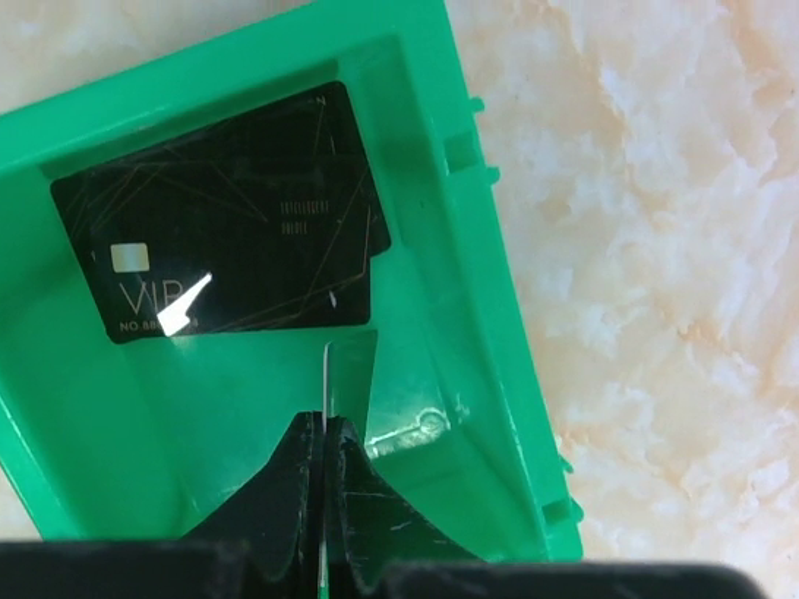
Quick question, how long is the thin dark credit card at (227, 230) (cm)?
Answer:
9.2 centimeters
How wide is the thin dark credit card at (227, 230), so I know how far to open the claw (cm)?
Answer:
6.2 centimeters
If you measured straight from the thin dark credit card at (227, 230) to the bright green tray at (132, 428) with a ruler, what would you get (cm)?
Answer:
6.8 centimeters
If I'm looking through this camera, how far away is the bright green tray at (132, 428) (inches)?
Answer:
7.8 inches
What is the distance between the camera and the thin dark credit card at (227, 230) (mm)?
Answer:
194 millimeters
